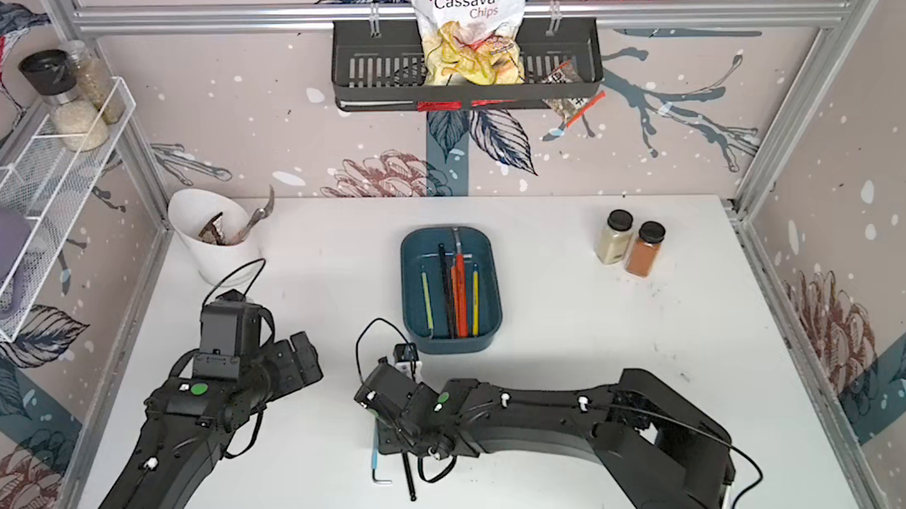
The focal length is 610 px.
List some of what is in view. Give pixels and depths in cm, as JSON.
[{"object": "long black hex key", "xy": [441, 246], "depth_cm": 113.0}, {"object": "green hex key", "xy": [427, 292], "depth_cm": 109.5}, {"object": "red hex key", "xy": [461, 265], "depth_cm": 111.4}, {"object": "pale spice bottle", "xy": [614, 240], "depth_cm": 108.8}, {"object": "black lid spice jar", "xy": [53, 73], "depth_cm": 79.1}, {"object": "red handled brush", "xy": [552, 135], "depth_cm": 118.5}]
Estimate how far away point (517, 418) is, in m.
0.605
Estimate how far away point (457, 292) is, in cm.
107.6
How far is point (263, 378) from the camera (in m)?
0.709
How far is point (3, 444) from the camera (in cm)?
83.4
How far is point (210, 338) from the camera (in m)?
0.638
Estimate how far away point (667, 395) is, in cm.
54.9
